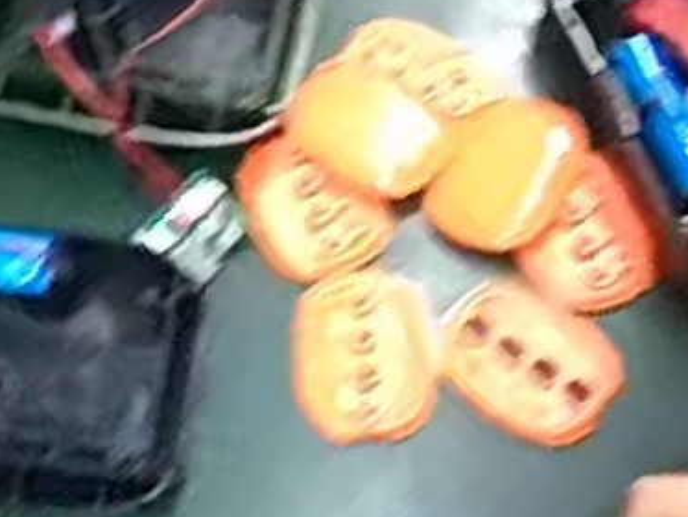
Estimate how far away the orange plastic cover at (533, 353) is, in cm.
43.6
